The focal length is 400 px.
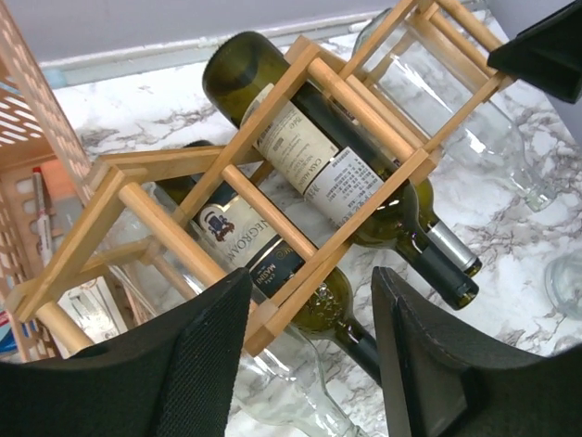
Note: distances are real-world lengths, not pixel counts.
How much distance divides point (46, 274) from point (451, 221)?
46.0cm

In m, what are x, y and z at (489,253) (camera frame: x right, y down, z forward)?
(0.273, 0.048, 0.524)

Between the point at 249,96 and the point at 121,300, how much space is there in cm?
21.3

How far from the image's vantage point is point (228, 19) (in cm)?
54.7

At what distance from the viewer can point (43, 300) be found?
0.256 meters

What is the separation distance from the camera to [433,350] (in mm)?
71

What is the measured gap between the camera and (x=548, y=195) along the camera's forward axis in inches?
22.56

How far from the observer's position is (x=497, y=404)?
4.5 cm

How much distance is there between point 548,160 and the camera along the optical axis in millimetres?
607

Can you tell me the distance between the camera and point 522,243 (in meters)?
0.541

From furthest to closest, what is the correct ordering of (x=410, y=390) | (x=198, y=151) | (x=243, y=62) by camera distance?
1. (x=243, y=62)
2. (x=198, y=151)
3. (x=410, y=390)

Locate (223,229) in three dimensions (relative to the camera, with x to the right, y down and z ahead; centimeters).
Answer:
(-5.6, 1.0, 35.1)

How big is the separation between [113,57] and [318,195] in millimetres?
357

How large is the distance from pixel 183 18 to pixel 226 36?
0.223 ft

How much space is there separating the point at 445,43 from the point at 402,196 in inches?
8.20

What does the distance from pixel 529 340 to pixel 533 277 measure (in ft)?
0.285

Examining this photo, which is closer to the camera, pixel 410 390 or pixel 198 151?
pixel 410 390

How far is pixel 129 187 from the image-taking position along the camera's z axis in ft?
0.729

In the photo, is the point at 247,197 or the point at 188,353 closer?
the point at 188,353

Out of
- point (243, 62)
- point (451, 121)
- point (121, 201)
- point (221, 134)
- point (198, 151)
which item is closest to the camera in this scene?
point (121, 201)

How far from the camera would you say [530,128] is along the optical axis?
623 millimetres

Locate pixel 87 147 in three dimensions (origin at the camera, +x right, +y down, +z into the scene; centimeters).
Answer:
(-22.3, -7.9, 46.6)
